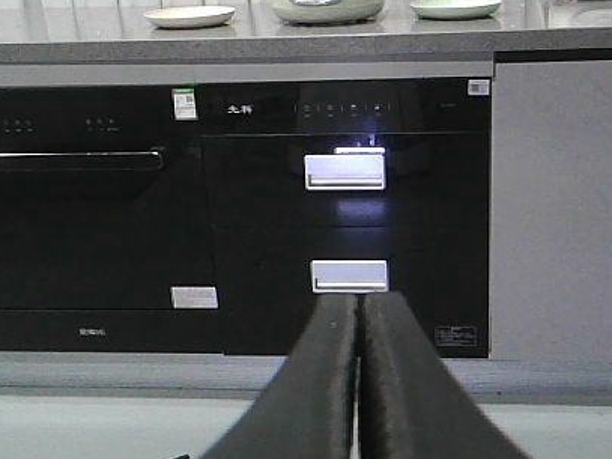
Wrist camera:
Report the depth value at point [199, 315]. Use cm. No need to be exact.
~170 cm.
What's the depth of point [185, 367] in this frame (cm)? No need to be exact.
~177 cm.
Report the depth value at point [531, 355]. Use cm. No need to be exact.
~161 cm.
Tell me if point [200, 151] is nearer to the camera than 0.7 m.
Nope.
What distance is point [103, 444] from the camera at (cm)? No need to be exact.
~165 cm.
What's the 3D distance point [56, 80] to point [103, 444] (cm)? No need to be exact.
~76 cm.
